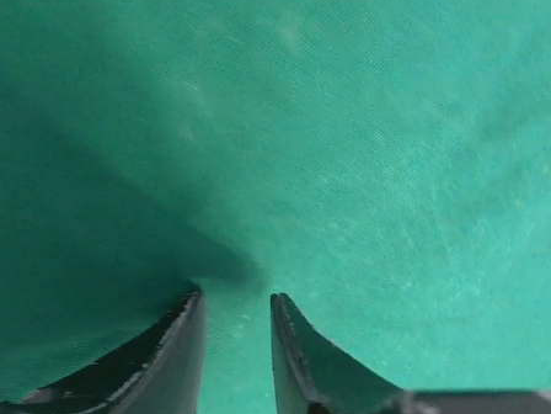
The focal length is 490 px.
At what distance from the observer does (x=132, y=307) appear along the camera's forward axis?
13.4 centimetres

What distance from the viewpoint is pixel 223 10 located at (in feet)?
0.361

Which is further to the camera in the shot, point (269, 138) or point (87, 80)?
point (269, 138)

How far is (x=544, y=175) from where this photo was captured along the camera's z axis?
199 mm

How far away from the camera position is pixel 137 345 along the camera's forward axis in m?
0.095

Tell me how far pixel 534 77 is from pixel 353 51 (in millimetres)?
80

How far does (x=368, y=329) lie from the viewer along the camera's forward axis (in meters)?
0.192

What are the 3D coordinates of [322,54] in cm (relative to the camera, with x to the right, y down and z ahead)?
(1.2, -3.9, 12.9)

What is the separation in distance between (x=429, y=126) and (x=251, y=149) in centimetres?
6.3

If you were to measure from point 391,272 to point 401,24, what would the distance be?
8.8 centimetres

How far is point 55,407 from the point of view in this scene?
0.202ft

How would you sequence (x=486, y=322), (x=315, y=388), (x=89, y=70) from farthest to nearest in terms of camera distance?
(x=486, y=322), (x=89, y=70), (x=315, y=388)

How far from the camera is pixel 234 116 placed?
12.4 cm

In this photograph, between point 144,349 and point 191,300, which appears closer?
point 144,349

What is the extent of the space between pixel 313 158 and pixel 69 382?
90 mm

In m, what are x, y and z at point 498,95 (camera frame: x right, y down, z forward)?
(0.075, -0.037, 0.169)

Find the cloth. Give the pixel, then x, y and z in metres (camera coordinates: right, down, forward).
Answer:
(379, 128), at (0.031, -0.023, 0.150)

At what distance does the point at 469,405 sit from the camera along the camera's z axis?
0.032 m
